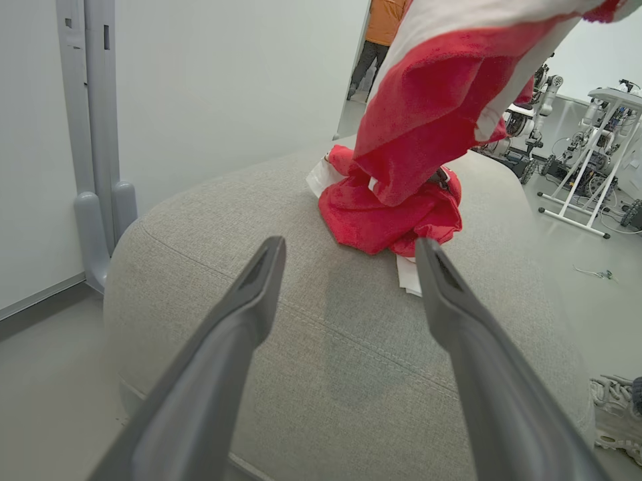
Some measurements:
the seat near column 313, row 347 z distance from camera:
29.2 cm.
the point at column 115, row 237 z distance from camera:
64.5 cm.
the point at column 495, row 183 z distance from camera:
75.4 cm.
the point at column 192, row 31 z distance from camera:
60.8 cm.
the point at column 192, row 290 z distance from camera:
33.0 cm.
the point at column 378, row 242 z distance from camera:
34.0 cm.
